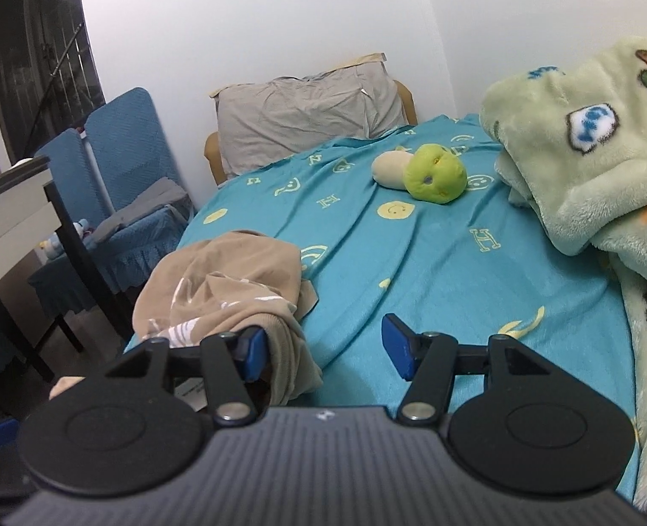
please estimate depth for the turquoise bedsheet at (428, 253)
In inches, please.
about 15.7 inches
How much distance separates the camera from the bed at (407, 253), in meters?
about 0.411 meters
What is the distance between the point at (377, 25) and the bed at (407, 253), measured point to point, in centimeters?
about 113.1 centimeters
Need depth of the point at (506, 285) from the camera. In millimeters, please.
about 318 millimeters
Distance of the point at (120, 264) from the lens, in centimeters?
about 97.4 centimeters
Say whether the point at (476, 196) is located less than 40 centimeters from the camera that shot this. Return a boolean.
false
